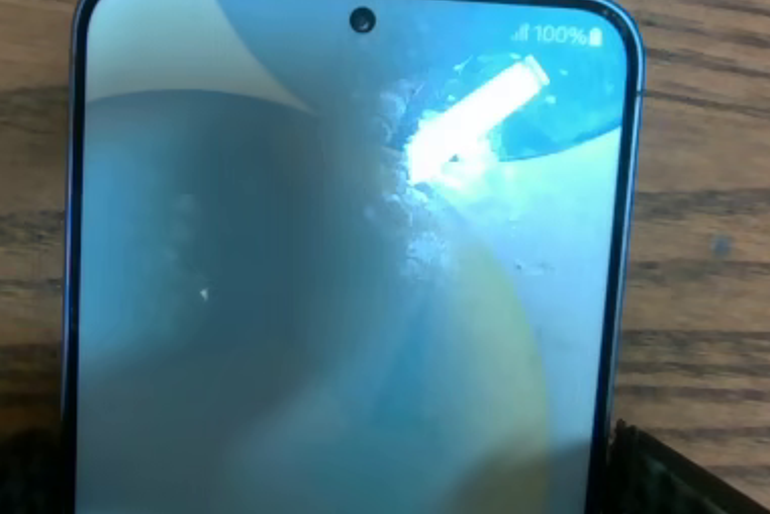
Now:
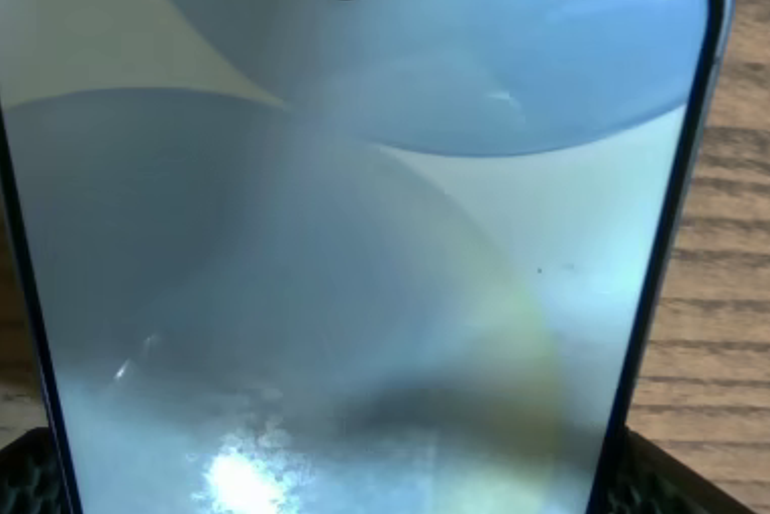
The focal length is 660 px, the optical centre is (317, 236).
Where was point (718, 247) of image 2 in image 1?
hidden
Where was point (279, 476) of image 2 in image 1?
out of view
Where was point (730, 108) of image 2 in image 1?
[630, 310]
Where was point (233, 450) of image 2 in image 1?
out of view
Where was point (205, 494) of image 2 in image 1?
out of view
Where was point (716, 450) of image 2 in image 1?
out of view
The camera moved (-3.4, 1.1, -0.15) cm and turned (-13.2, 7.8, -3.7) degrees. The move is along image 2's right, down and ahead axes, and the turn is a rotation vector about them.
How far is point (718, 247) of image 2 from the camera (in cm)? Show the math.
Same point in image 1: hidden, so can't triangulate
Estimated depth: about 11.5 cm
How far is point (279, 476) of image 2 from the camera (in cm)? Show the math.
Same point in image 1: out of view, so can't triangulate
Estimated depth: about 8.4 cm
